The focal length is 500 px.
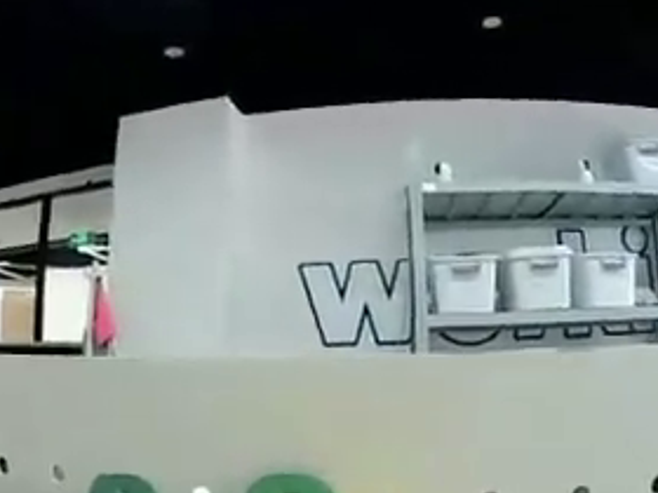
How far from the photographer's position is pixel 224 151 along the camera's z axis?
2751 millimetres

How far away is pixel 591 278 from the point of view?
1.961m

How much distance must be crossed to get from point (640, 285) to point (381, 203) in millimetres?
1561

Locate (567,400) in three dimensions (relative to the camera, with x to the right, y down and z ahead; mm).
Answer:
(62, 37, 114)

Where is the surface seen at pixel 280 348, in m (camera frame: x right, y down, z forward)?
(-0.253, 0.542, 2.598)

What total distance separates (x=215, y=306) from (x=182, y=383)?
2488 millimetres

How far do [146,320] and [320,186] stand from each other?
1.209m

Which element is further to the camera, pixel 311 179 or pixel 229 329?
pixel 311 179

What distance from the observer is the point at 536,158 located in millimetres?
2600

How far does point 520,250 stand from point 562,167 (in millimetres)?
888

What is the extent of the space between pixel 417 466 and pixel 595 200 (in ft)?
8.126

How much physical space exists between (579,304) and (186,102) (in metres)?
2.457

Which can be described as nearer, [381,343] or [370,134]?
[381,343]

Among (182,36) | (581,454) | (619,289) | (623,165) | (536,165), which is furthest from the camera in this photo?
(536,165)

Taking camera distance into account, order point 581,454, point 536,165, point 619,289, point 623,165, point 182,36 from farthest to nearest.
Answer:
point 536,165, point 182,36, point 623,165, point 619,289, point 581,454

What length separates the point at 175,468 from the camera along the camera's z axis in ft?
0.402

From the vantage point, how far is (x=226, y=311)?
2.575 metres

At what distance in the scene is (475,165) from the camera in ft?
8.673

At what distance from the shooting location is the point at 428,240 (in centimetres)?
257.7

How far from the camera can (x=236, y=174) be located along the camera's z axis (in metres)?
2.777

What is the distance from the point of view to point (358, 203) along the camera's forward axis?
2712 mm

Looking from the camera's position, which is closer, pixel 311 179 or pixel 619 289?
pixel 619 289

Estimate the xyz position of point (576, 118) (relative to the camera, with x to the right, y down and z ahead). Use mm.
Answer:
(1459, -787, 2619)
